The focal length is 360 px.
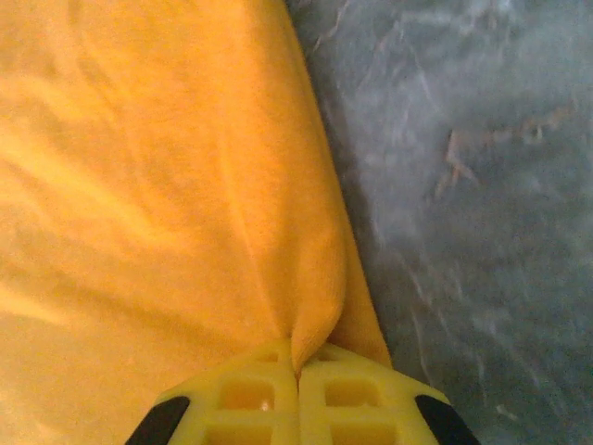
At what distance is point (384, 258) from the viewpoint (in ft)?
0.284

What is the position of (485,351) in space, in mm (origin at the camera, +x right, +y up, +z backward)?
(41, -29, -80)

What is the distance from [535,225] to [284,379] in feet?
0.189

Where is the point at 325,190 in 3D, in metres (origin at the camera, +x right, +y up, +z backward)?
(0.006, 0.007, -0.083)

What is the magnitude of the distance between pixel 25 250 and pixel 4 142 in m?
0.040

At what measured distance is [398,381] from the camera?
6.7 cm

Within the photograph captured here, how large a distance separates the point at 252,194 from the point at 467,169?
1.94 inches

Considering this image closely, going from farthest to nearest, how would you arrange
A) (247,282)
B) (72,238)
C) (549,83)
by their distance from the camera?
(72,238) > (247,282) > (549,83)

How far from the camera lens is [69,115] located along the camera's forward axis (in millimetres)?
116

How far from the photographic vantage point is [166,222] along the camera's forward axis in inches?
4.14

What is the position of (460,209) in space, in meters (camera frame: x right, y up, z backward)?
(0.034, 0.002, -0.077)

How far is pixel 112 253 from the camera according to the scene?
116 mm

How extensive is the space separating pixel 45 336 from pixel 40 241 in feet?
0.115

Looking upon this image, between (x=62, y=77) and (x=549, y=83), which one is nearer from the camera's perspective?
(x=549, y=83)

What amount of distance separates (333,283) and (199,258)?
4.1 cm

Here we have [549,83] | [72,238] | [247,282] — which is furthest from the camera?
[72,238]

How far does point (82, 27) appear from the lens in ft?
0.352

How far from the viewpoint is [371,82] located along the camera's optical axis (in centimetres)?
8.2

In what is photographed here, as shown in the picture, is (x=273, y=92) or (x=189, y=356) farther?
(x=189, y=356)

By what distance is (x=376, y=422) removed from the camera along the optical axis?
0.188 ft

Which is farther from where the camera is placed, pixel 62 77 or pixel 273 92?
pixel 62 77

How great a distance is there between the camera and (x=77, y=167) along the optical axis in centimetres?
11.7

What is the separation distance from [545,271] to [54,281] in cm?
14.9
